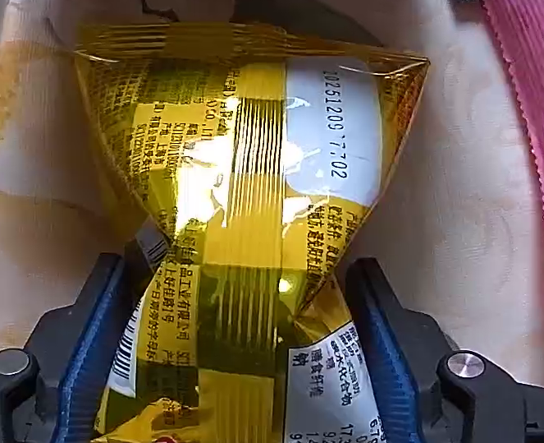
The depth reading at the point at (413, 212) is 0.144 m.
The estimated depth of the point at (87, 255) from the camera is 0.132 m.
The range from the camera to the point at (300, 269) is 0.094 m.
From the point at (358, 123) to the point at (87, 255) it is 0.081 m.
